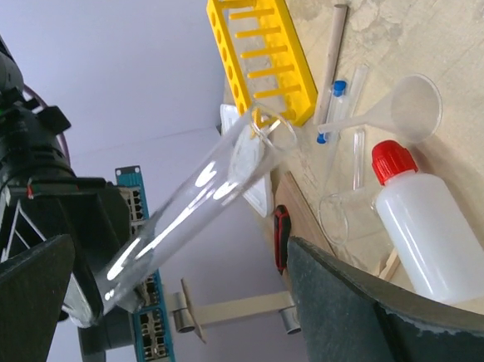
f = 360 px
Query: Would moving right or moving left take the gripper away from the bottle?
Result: left
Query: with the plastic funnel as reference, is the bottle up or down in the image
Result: down
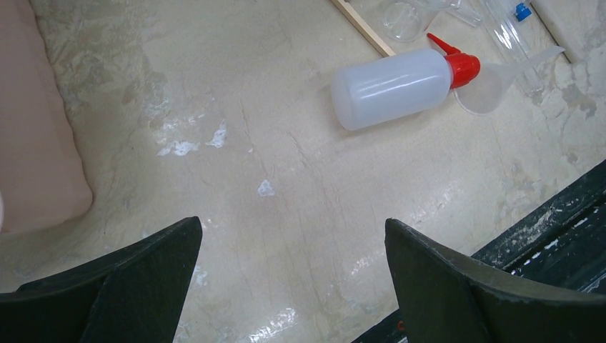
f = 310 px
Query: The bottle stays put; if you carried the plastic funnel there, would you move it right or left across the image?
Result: left
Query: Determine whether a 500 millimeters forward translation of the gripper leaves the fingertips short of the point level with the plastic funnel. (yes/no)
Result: No
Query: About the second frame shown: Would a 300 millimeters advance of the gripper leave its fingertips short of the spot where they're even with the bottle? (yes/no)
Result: No
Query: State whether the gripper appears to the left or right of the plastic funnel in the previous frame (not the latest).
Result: left
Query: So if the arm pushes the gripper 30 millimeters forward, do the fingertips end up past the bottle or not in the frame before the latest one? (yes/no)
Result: No
